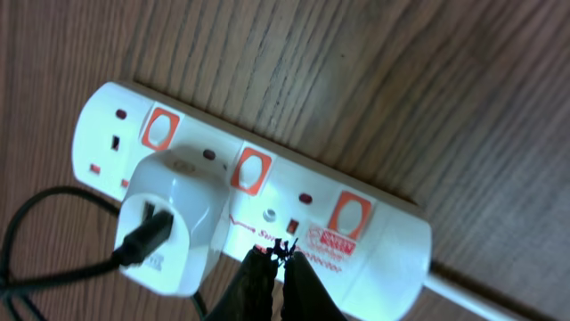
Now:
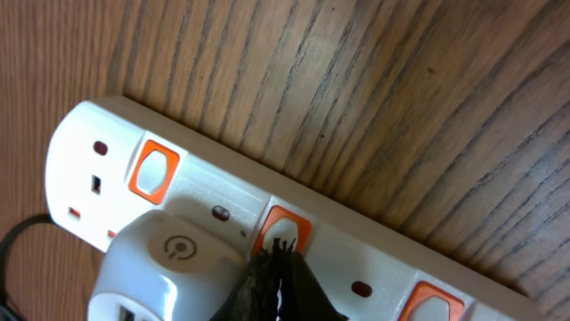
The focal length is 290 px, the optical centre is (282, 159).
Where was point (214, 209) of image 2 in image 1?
[204, 152]
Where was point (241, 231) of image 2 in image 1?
[224, 165]
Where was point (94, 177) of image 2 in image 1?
[114, 137]
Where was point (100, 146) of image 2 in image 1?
[120, 113]
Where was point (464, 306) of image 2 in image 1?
[371, 204]
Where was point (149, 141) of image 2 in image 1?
[157, 108]
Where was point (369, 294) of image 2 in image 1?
[310, 202]
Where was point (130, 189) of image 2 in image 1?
[142, 143]
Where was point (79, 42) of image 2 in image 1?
[101, 43]
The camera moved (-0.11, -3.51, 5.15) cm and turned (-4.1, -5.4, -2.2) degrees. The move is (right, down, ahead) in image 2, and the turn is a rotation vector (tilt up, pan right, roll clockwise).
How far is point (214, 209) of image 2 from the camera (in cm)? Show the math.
Match in image 1: (204, 152)
Lens distortion: small
With the camera's turn undone = (204, 152) rotated by (4.1, 5.4, 2.2) degrees = (233, 129)
Shift in y = 129 - 209 = -80 px
Pixels from centre = 129 - 159 = -30 px
Depth = (focal length * move down - pixels from centre * move ahead) / shift = (290 * (-3.51) - (-30) * 5.15) / (-80) = (-1017.9 - (-154.5)) / (-80) = -863.4 / (-80) = 10.8 cm
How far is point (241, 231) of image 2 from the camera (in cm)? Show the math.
Match in image 1: (224, 165)
Lens distortion: small
With the camera's turn undone = (224, 165) rotated by (4.1, 5.4, 2.2) degrees = (252, 143)
Shift in y = 143 - 231 = -88 px
Pixels from centre = 143 - 159 = -16 px
Depth = (focal length * move down - pixels from centre * move ahead) / shift = (290 * (-3.51) - (-16) * 5.15) / (-88) = (-1017.9 - (-82.4)) / (-88) = -935.5 / (-88) = 10.6 cm
